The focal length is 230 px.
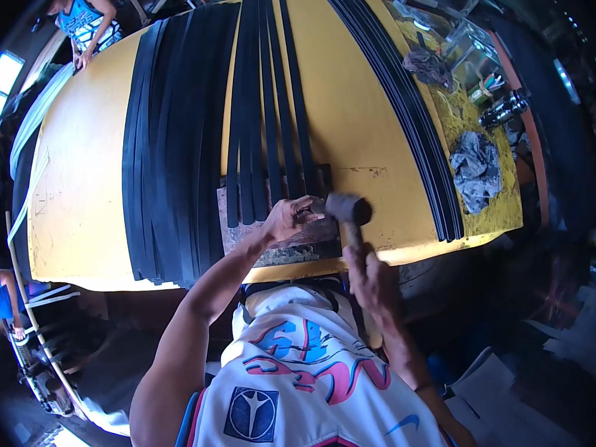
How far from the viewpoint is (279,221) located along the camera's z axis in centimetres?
48.6

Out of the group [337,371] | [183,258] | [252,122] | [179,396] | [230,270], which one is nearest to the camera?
[179,396]

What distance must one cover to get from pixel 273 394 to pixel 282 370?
54mm

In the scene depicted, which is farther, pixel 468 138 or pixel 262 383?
pixel 468 138

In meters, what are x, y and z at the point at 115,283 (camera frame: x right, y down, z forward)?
(-0.702, 0.217, 0.648)

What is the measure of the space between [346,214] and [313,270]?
0.30 m

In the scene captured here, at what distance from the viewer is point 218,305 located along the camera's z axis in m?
0.39

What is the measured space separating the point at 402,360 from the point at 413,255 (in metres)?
0.35

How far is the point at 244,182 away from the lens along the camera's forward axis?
1.868 ft

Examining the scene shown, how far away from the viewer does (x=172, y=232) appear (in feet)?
1.77

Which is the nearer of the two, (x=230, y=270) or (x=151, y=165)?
(x=230, y=270)

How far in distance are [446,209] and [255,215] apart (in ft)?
1.81

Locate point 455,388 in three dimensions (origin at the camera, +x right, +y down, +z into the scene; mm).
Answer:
(637, 656, 572)

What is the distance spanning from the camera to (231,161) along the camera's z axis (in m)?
0.58

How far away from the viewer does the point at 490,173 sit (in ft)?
1.70

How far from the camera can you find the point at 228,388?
0.620ft

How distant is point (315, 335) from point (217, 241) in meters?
0.35

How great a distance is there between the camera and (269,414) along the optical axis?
0.17m

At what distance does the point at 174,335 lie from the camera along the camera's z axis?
268 mm

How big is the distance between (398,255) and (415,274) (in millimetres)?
962

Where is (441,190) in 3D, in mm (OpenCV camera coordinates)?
(433, -105, 590)

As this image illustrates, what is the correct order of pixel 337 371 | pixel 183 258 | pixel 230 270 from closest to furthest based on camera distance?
pixel 337 371, pixel 230 270, pixel 183 258

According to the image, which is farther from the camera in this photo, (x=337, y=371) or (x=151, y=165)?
(x=151, y=165)
